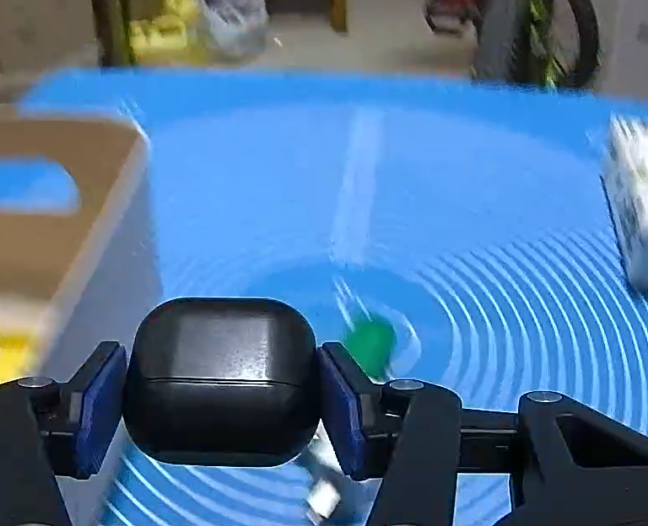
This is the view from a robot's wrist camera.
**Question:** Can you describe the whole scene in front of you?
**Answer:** My gripper is holding a glossy black rounded case above a blue surface patterned with pale curved lines. A box with a cut-out handle stands on the left, a green object and a blurry white and grey item lie near the middle, and part of a white patterned object shows at the right edge. In the background there is a floor with a wheel, some yellow things and a plastic bag.

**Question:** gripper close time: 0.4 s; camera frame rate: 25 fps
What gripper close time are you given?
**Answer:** 0.4 s

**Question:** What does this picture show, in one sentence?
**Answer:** It shows my gripper holding a black rounded case over a blue patterned surface, with an open box on the left.

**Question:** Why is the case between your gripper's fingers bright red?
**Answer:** The case between my fingers is black, not red.

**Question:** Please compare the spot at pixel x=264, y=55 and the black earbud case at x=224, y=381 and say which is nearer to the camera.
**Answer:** The black earbud case at x=224, y=381

